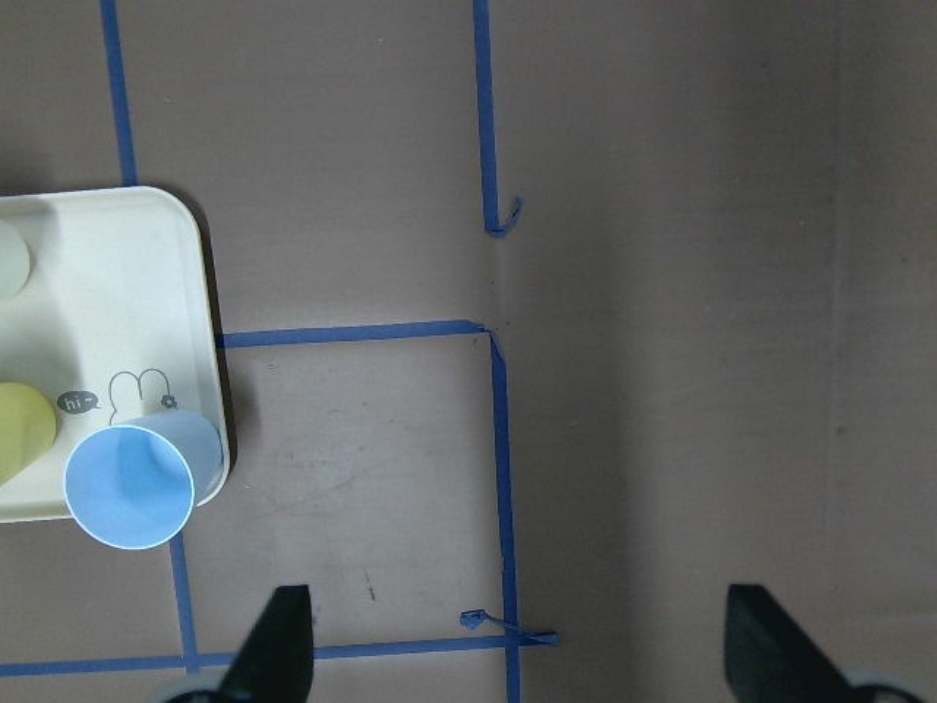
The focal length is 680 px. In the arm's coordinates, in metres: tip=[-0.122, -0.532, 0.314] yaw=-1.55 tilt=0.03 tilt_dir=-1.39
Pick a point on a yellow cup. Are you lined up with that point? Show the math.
Yellow cup: at (27, 416)
Going straight down, the gripper lands at: (481, 386)
Error right in the picture ≈ -0.295 m
Error up in the picture ≈ -0.008 m
Picture right, in the arm's axes = (cos(yaw), sin(yaw)) = (cos(-1.55), sin(-1.55)) = (0.021, -1.000)
Picture up, in the arm's axes = (-sin(yaw), cos(yaw)) = (1.000, 0.021)
Move = error right * picture right + error up * picture up = -0.295 * (0.021, -1.000) + (-0.008) * (1.000, 0.021) = (-0.014, 0.295) m
Goal = tip + move = (-0.122, -0.532) + (-0.014, 0.295) = (-0.136, -0.237) m
Distance to move = sqrt((-0.014)^2 + 0.295^2) = 0.295 m
Lined up (within 0.02 m)? 0.295 >= 0.02, so no
